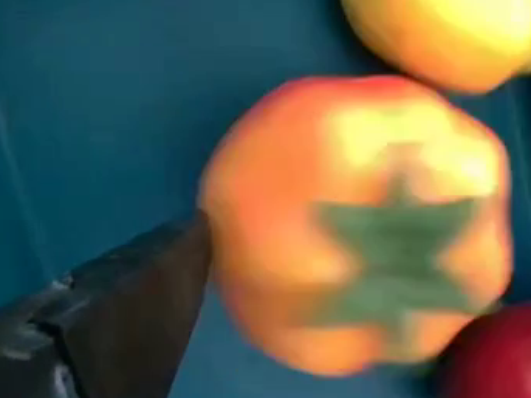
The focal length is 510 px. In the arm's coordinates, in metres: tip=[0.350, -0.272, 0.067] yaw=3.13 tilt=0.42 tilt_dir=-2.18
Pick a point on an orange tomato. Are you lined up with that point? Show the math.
Orange tomato: pixel (361, 222)
Going straight down, the gripper lands at: (380, 235)
Error right in the image ≈ -0.004 m
Error up in the image ≈ 0.003 m
Image right, in the arm's axes = (cos(yaw), sin(yaw)) = (cos(3.13), sin(3.13)) = (-1.000, 0.012)
Image up, in the arm's axes = (-sin(yaw), cos(yaw)) = (-0.012, -1.000)
Move = error right · image right + error up · image up = -0.004 · (-1.000, 0.012) + 0.003 · (-0.012, -1.000) = (0.004, -0.003) m
Target = tip + move = (0.350, -0.272) + (0.004, -0.003) = (0.354, -0.275) m
Length of the move = √(0.004² + (-0.003)²) = 0.005 m
Lined up (within 0.02 m)? 0.005 < 0.02, so yes
